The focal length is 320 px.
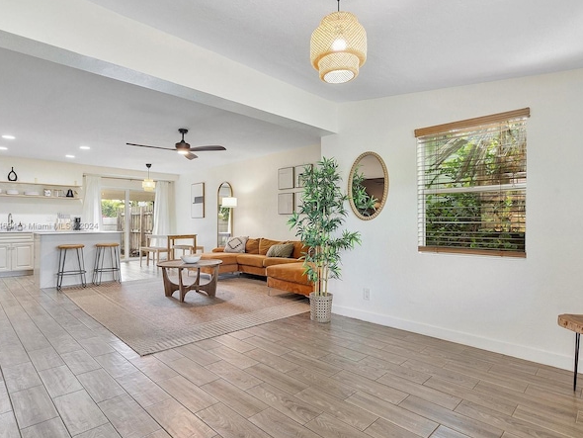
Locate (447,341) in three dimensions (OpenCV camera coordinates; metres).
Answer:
(1.53, 1.21, 3.18)

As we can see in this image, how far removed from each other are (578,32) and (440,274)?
2.14 meters

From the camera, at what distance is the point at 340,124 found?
408cm

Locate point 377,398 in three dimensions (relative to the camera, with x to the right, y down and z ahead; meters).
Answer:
(0.58, 1.20, 2.14)

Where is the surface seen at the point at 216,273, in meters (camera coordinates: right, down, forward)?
(-1.16, 0.84, 4.97)

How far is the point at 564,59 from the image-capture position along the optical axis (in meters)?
2.53

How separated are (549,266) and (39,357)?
4398 millimetres

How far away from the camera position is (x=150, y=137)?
5672mm

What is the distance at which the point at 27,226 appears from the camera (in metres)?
7.37

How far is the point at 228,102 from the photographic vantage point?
9.90 ft

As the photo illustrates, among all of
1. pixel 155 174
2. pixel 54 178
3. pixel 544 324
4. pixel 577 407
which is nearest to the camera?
pixel 577 407

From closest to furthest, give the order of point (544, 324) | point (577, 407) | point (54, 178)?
1. point (577, 407)
2. point (544, 324)
3. point (54, 178)

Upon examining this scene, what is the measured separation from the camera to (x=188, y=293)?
5245 millimetres

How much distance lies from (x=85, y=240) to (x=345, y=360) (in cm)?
553

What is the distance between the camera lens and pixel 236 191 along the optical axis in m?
8.03

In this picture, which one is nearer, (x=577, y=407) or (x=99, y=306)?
(x=577, y=407)

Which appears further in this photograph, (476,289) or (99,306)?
(99,306)

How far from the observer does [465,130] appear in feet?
10.4

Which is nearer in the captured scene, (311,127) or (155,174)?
(311,127)

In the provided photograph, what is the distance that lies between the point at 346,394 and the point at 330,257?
181 cm

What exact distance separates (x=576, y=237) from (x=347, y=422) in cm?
233

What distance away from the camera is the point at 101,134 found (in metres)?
5.42

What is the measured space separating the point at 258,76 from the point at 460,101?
1993 millimetres
